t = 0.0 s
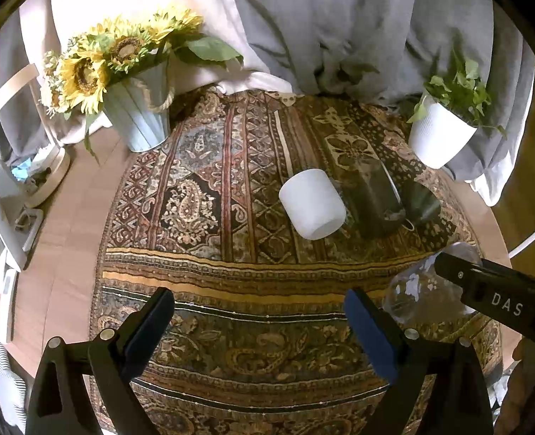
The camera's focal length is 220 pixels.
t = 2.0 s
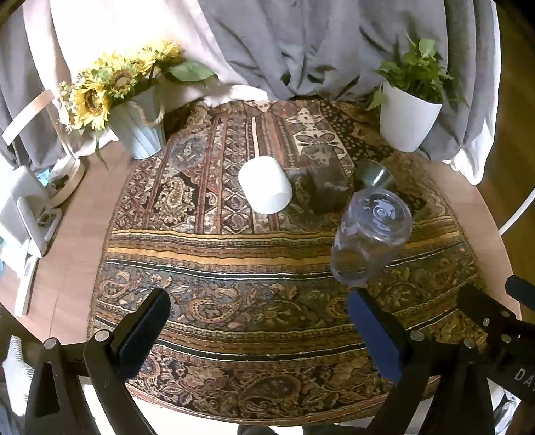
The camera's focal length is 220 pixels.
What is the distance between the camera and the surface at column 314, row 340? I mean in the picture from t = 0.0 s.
20.1 centimeters.

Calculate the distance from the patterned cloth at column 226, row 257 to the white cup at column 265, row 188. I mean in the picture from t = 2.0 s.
10.6 centimeters.

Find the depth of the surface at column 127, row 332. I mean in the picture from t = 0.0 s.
6.4 centimeters.

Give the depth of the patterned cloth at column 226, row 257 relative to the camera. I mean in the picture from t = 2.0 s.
28.9 centimeters.

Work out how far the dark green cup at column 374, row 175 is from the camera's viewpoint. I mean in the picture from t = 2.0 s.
30.0 centimeters.

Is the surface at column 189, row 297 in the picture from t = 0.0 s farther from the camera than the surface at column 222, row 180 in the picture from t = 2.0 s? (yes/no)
No.

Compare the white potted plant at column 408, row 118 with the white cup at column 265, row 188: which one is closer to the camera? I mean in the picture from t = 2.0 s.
The white cup.

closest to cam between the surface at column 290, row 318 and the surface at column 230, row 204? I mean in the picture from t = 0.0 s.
The surface at column 290, row 318.

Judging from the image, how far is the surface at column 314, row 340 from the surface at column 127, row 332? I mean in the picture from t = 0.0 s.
19.4 centimeters.

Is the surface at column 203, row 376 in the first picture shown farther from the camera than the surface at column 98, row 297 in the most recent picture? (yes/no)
No.

